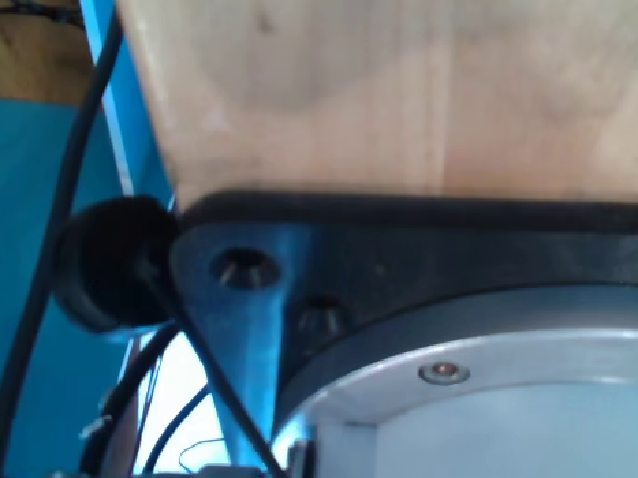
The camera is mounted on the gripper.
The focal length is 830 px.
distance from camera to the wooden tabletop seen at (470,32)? 10.5 centimeters.
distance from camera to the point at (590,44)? 10.5 centimeters.
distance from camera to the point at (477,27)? 10.5 centimeters.
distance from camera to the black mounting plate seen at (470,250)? 13.0 centimeters.
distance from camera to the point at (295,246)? 13.3 centimeters.
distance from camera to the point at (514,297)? 13.0 centimeters.
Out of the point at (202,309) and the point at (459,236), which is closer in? The point at (459,236).
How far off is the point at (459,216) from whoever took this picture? 12.8 centimeters.
